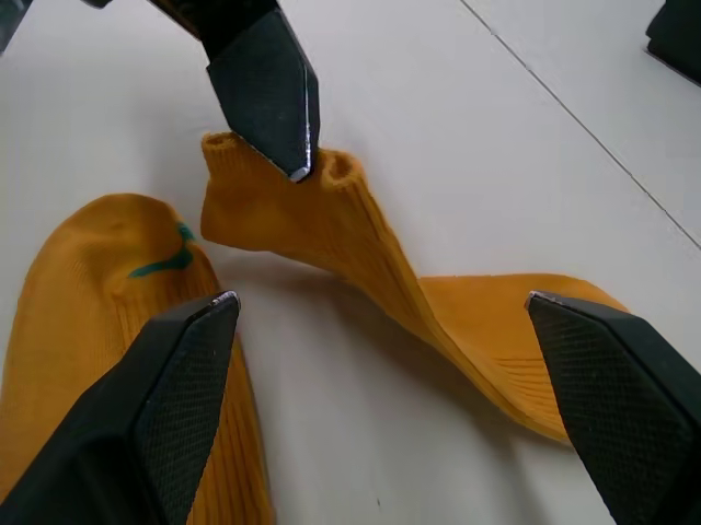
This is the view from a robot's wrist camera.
1. What's nearer the camera in this picture, pixel (x=537, y=450) or pixel (x=644, y=183)? Tell me briefly.
It looks like pixel (x=537, y=450) is nearer.
2. For pixel (x=141, y=141) and pixel (x=223, y=156), which is farther from the camera? Tell me briefly.
It's pixel (x=141, y=141).
3. How far back from the lens is pixel (x=566, y=289) in cm? Roughly is fine. Tell me briefly.
Depth: 19cm.
4. How far does pixel (x=283, y=240) sit from pixel (x=537, y=450) in cm? Roughly is fine. Tell me briefly.
My estimate is 11cm.
5. Guess how far pixel (x=283, y=240) is from the lens. Report lengths in cm. Roughly is fine. Tell me briefly.
About 14cm from the camera.
6. For this image, determine the depth of pixel (x=317, y=91). Report lengths in cm. Roughly is fine. Tell me briefly.
Close to 12cm.
